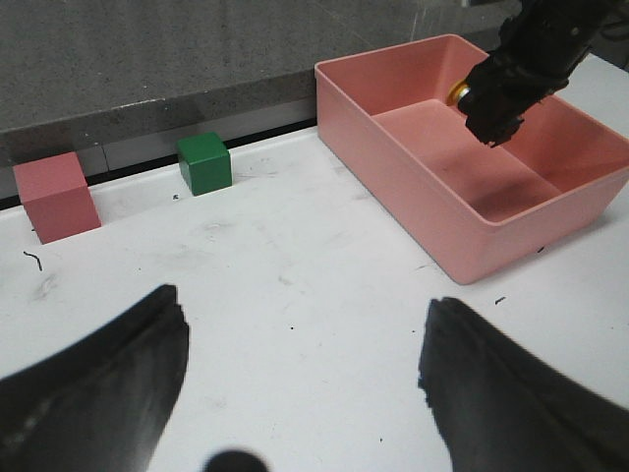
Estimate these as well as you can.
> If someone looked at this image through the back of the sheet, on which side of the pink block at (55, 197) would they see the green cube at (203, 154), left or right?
left
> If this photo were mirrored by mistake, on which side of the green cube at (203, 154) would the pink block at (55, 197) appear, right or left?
right
